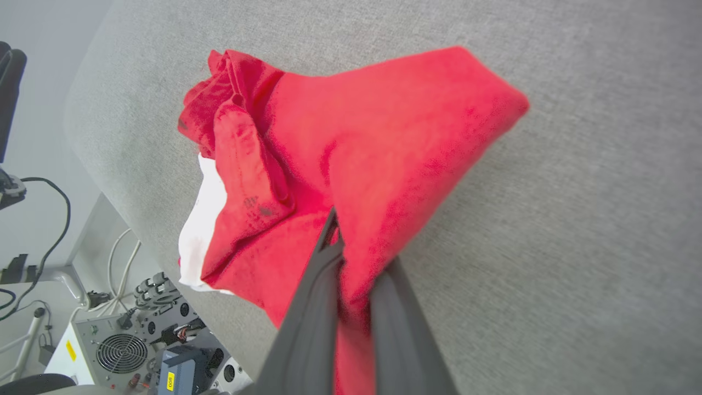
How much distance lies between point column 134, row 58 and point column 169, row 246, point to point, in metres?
0.270 m

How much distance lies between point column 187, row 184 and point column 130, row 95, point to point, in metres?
0.187 m

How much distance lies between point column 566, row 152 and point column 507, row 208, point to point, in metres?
0.040 m

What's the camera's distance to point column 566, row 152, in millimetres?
133 mm

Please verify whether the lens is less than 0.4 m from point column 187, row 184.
Yes

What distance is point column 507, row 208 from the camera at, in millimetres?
140 mm

